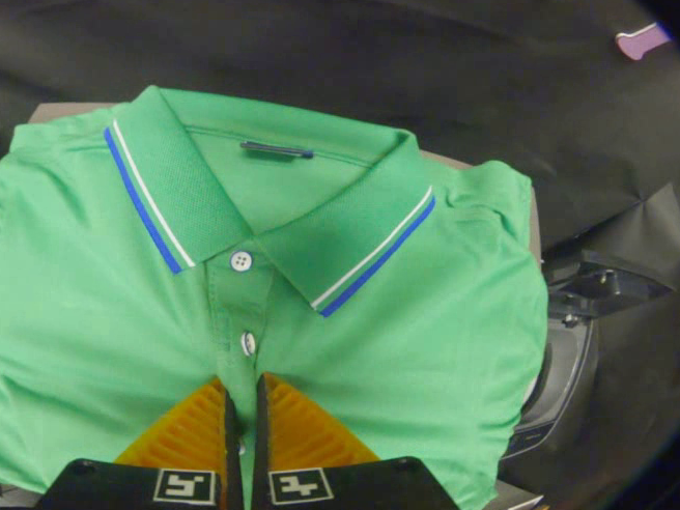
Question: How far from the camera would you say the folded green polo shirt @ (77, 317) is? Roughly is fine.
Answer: 11 centimeters.

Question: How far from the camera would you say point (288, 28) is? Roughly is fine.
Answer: 39 centimeters.

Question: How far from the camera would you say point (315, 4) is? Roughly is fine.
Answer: 34 centimeters.

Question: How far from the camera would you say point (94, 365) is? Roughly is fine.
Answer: 10 centimeters.

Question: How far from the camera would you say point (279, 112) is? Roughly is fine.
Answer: 15 centimeters.

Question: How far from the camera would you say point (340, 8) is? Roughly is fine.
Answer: 35 centimeters.

